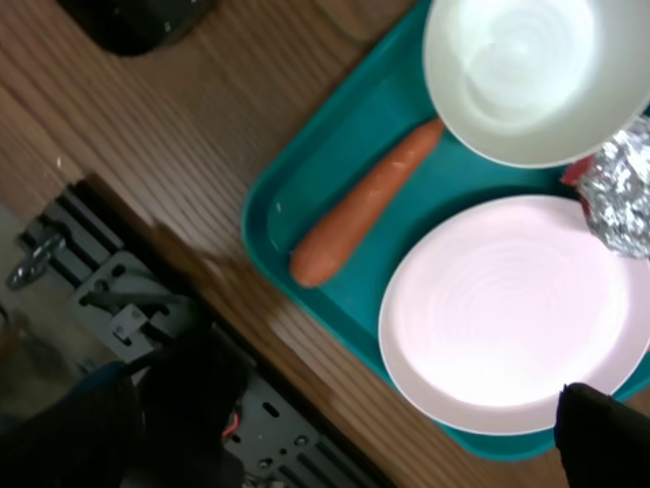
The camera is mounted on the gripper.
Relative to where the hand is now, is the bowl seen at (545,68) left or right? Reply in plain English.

With the gripper as reference, the bowl seen at (545,68) sits to the right.

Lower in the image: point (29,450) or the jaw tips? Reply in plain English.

In the image, point (29,450) appears lower than the jaw tips.

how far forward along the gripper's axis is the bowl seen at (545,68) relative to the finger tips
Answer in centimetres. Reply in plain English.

In the gripper's forward direction, the gap from the tips to the bowl seen at (545,68) measures 20.5 cm.

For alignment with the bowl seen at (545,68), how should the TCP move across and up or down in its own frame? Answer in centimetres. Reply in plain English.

Aligning the claw with the bowl seen at (545,68) in the gripper's frame takes 11.5 cm right and 5.2 cm up.

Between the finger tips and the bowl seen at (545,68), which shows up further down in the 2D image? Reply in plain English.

In the 2D image, the finger tips appear further down.

